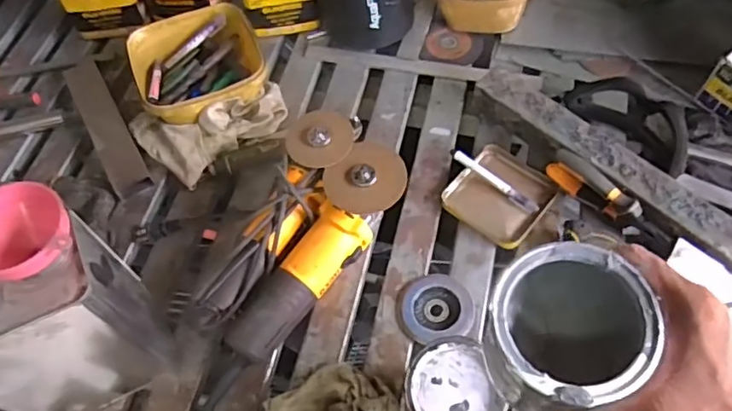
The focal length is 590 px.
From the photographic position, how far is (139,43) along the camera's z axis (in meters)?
0.84

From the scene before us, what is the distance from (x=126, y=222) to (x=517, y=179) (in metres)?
0.52

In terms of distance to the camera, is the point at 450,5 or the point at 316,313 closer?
the point at 316,313

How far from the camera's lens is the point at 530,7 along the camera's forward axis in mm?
934

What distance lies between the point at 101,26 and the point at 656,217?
0.85 meters

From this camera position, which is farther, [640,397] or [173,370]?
[173,370]

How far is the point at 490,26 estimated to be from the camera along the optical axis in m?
0.88

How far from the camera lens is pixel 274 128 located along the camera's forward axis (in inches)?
32.45

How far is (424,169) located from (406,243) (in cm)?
11.0

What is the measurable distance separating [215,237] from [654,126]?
0.61 metres

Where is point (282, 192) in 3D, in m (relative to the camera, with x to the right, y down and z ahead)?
(-0.100, -0.016, 0.705)

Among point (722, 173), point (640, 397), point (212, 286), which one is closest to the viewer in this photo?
point (640, 397)

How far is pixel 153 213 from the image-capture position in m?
0.80

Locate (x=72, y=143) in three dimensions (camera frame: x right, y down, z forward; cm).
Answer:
(-42.5, -9.0, 85.3)

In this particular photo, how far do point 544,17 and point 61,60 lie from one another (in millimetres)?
770

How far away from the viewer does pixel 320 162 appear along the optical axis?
715mm

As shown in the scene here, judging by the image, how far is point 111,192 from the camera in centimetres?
78.5

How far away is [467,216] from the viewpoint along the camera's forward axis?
75.7 cm

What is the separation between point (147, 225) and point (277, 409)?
12.07 inches

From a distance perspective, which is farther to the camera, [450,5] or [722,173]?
[450,5]

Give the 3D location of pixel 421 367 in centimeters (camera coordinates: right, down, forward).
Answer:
(5.3, 15.5, 56.2)

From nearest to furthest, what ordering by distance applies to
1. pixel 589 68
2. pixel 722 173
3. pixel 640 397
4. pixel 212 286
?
pixel 640 397 < pixel 212 286 < pixel 722 173 < pixel 589 68

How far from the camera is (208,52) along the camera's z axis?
0.84m
